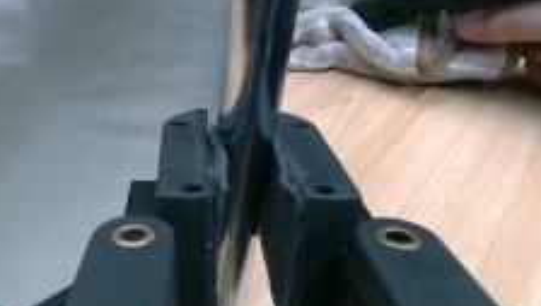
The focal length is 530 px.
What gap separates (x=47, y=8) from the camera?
39.9cm

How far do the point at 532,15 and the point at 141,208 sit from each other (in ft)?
1.01

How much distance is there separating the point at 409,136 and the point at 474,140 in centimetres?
3.8

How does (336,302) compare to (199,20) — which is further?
(199,20)

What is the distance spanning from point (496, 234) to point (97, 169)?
18.7cm

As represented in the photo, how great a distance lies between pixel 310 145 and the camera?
92 mm

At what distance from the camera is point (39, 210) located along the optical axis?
0.714 feet

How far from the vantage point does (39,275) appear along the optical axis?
0.19 m

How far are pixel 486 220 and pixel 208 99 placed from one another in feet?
0.52

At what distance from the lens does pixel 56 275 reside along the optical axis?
0.19 meters

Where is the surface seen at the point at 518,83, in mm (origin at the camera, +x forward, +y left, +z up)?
(402, -173, 50)

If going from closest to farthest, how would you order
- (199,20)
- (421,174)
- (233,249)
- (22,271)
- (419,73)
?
1. (233,249)
2. (22,271)
3. (421,174)
4. (419,73)
5. (199,20)

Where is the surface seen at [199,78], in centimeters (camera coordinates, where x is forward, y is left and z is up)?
(33.9, 4.7, 4.9)

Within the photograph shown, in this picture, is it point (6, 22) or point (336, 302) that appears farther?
point (6, 22)

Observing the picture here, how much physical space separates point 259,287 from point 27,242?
95 millimetres

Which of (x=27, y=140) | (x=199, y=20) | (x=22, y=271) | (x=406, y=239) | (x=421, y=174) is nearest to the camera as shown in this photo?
(x=406, y=239)

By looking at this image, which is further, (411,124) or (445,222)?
(411,124)

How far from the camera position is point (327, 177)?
3.25 inches

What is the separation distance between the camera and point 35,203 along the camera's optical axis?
22.0 centimetres

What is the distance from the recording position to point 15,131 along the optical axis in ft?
0.85

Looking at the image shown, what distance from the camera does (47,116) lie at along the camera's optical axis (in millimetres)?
276

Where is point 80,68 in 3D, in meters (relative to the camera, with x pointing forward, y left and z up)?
(0.326, 0.124, 0.055)

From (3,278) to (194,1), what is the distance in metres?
0.33
